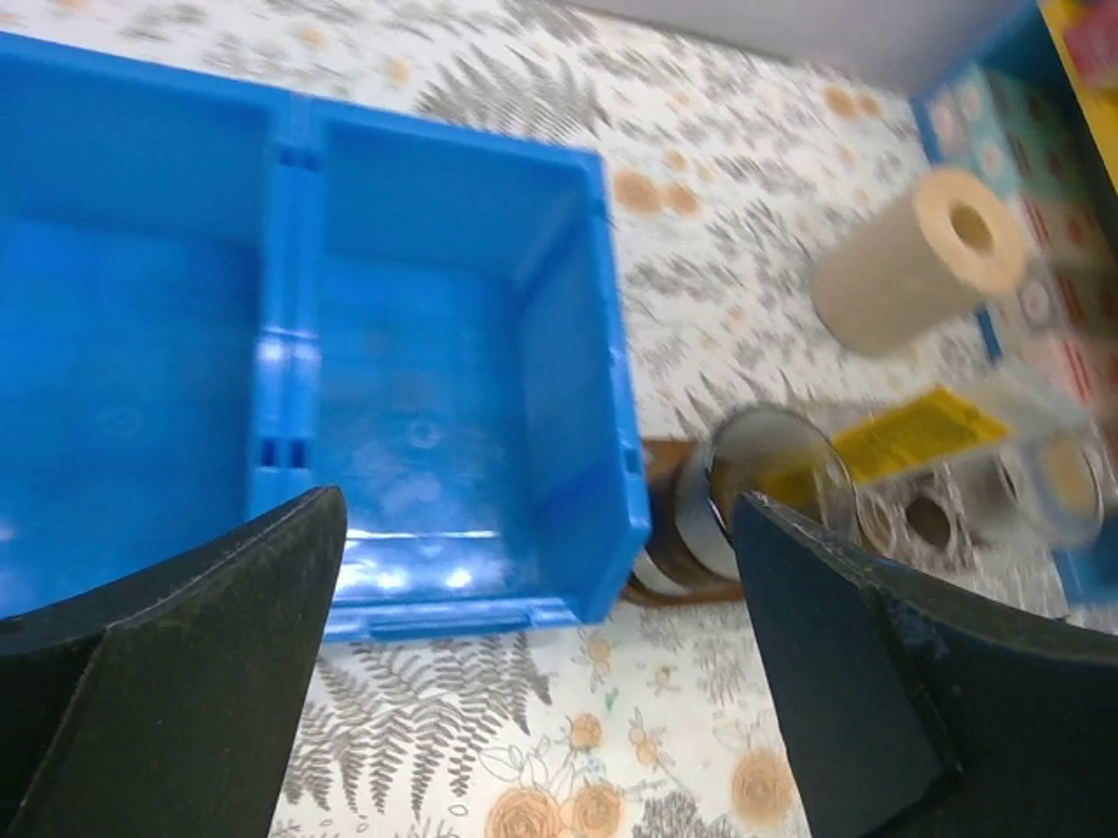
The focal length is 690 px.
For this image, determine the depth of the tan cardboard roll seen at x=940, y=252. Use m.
0.455 meters

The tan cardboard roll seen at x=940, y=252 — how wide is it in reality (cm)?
9.0 centimeters

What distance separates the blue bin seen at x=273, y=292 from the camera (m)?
0.273 meters

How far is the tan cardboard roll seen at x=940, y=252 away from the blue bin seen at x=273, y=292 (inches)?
16.6 inches

